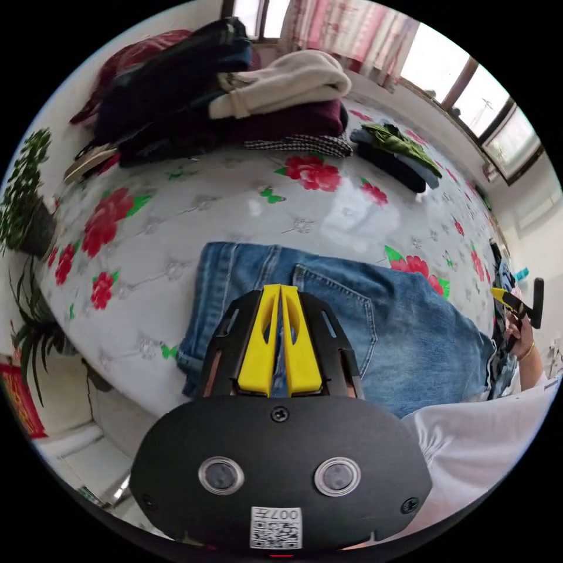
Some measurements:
Between the blue jeans at pixel <375, 328> and pixel <277, 215>, the one more in the foreground is the blue jeans at pixel <375, 328>.
The camera depth at the bed at pixel <234, 199> is 11 inches.
From the lens, pixel <330, 298> is about 8 inches away.
The camera depth at pixel <343, 321> is 8 inches.
The distance of the blue jeans at pixel <375, 328> from the bed at pixel <234, 199> is about 12 inches.
Relative to the camera, pixel <288, 211> sits at a depth of 11 inches.
